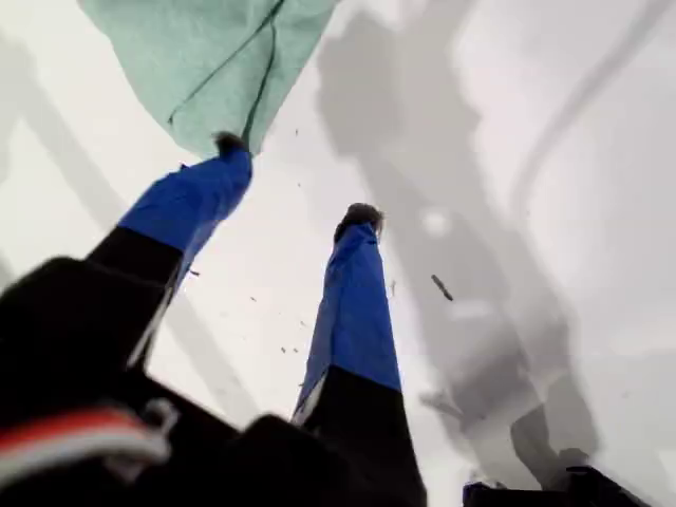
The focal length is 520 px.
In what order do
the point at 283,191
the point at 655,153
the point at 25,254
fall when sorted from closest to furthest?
the point at 655,153 < the point at 283,191 < the point at 25,254

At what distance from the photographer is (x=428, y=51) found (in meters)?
0.201

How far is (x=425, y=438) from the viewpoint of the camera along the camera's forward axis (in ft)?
0.927

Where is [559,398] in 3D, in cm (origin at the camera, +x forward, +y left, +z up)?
(24.0, -10.3, -6.7)

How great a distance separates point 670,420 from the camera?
223 mm

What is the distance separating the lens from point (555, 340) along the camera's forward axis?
0.230m

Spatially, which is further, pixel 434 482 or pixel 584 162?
pixel 434 482

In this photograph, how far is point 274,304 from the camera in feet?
0.941

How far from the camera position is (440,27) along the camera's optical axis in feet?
0.642

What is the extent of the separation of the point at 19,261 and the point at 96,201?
10.0 centimetres

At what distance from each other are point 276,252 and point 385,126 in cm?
9.1

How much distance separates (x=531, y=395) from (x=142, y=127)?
0.770ft

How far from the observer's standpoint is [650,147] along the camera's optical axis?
0.185 metres

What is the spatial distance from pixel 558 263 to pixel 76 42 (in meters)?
0.251

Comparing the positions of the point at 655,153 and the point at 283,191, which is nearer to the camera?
the point at 655,153

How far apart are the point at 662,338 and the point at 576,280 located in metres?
0.040

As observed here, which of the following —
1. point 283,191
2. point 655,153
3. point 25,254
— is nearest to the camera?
point 655,153

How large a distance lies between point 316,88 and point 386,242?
7.6 cm

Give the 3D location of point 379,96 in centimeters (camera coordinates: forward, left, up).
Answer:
(21.3, -1.9, 6.5)

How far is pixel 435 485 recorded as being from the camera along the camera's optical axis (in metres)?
0.293

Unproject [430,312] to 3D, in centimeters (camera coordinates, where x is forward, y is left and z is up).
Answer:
(24.9, -4.6, -2.8)

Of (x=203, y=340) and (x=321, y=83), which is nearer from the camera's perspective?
(x=321, y=83)

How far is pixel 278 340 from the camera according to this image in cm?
29.6
